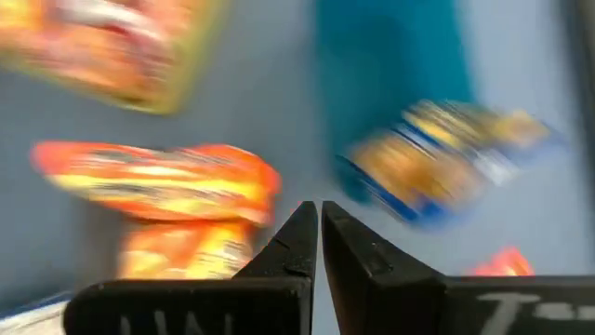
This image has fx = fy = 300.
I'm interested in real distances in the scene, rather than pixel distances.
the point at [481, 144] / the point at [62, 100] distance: 364mm.
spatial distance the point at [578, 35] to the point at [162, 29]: 421mm.
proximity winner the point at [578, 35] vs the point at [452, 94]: The point at [452, 94].
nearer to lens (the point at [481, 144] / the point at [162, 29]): The point at [481, 144].
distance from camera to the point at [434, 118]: 251mm.
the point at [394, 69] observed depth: 310mm.
